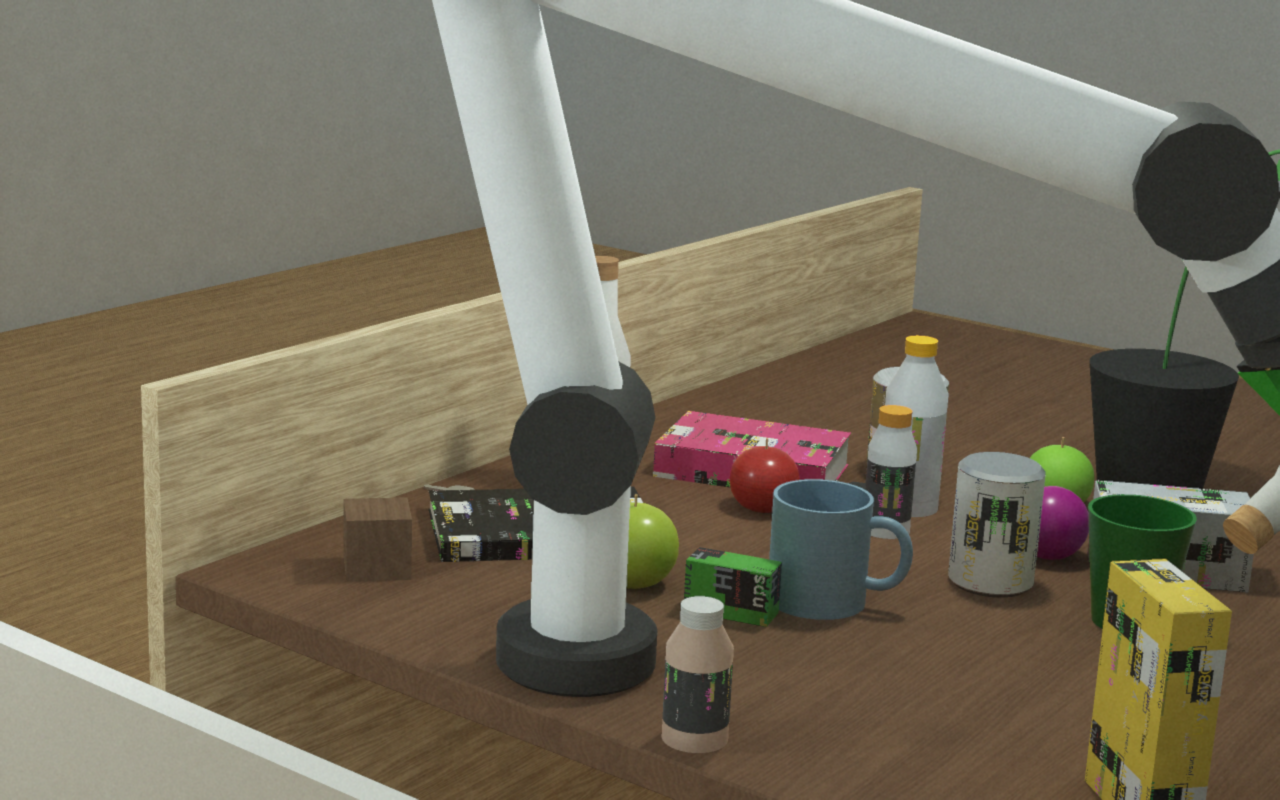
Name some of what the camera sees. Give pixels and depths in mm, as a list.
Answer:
- bottle [892,468]: 1823 mm
- can [996,524]: 1694 mm

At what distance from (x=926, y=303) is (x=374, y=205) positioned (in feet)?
5.313

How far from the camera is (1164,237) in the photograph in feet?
4.414

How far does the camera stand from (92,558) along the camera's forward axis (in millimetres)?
3460

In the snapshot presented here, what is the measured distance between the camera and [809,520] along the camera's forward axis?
1.632 meters

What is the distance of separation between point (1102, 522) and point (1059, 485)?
277 mm

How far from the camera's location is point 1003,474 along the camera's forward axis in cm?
169.0

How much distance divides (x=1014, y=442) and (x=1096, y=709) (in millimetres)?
788

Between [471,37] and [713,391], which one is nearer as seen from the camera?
[471,37]

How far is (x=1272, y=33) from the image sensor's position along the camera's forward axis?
471.2 centimetres

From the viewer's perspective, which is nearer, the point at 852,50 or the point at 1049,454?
the point at 852,50

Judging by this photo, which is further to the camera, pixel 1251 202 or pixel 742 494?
pixel 742 494

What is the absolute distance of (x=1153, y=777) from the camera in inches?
51.16

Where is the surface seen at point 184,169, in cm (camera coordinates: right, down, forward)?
(-118.1, -59.8, 517.8)

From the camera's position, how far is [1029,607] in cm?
169.9

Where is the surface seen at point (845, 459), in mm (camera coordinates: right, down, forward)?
(209, 61, 2034)

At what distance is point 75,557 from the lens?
11.356ft

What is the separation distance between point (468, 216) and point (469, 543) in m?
4.471
